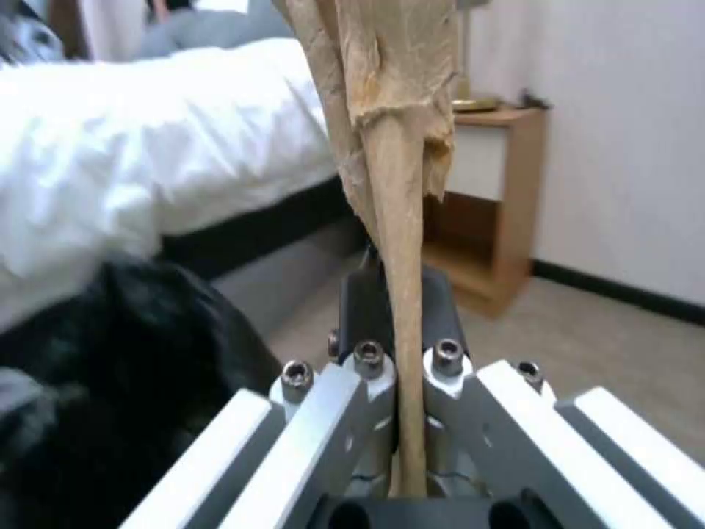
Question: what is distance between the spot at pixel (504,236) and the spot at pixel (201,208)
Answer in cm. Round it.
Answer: Approximately 87 cm

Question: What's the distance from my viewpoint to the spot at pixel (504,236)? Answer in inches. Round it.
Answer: Approximately 44 in

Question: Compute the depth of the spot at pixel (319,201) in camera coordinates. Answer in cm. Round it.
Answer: Approximately 116 cm

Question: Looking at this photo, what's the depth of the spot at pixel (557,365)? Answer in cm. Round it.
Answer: Approximately 90 cm

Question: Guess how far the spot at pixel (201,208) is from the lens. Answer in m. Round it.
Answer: Approximately 0.81 m

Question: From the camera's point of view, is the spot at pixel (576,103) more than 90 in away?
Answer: No

